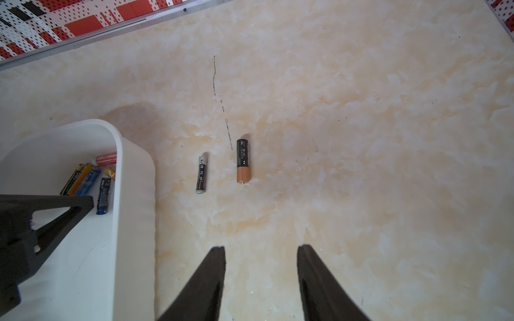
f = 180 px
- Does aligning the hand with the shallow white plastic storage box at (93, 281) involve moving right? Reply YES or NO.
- NO
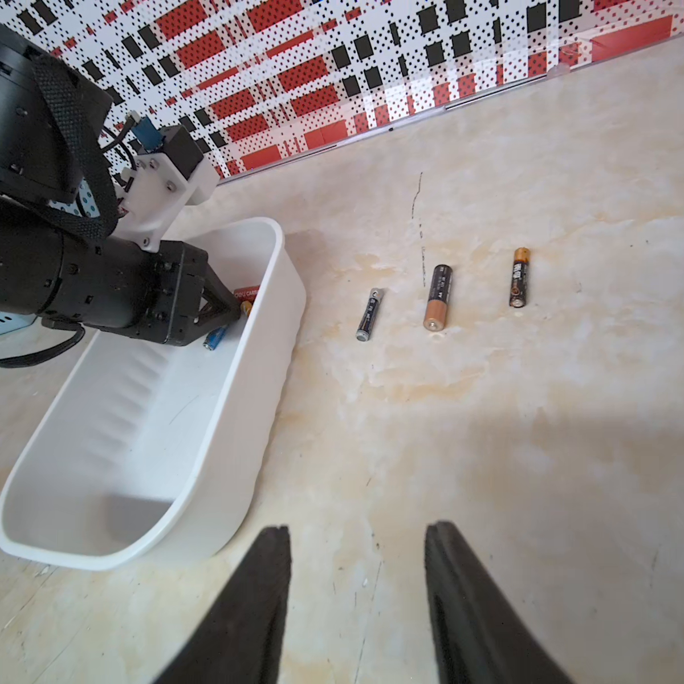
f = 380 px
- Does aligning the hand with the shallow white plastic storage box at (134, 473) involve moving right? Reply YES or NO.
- NO
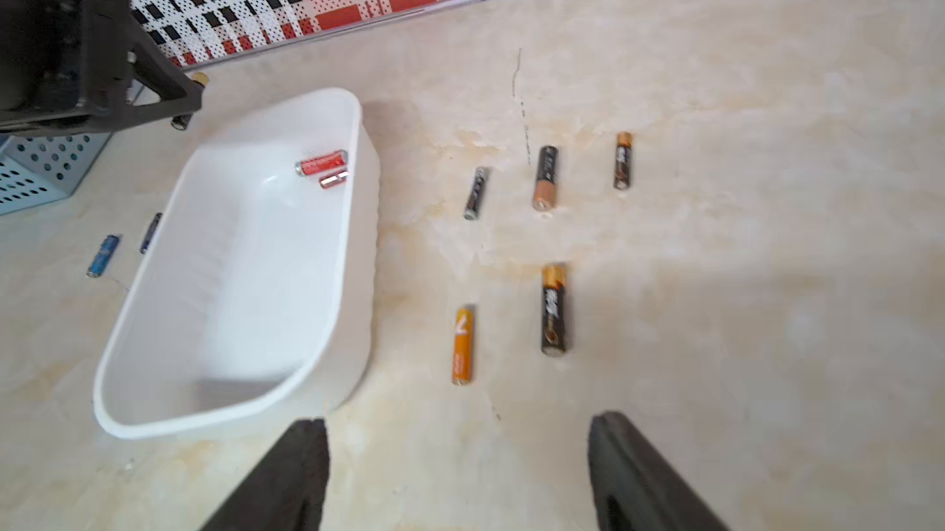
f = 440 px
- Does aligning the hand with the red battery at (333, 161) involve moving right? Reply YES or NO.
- NO
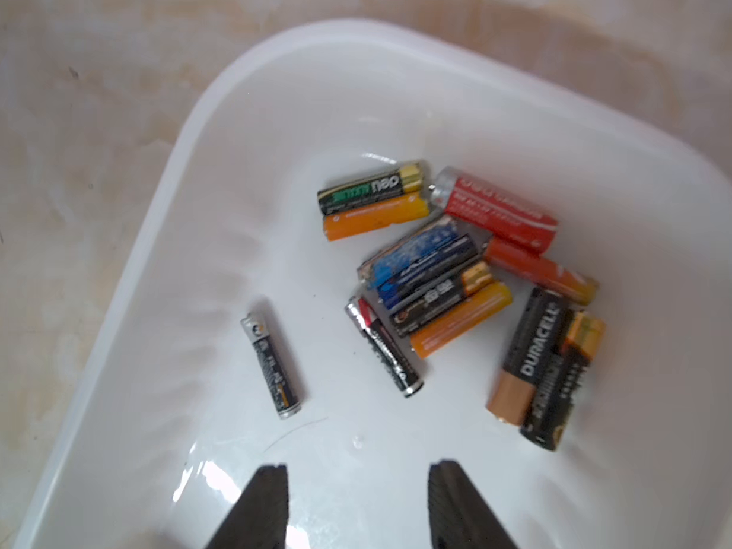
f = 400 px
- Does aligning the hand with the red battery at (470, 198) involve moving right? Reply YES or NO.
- YES
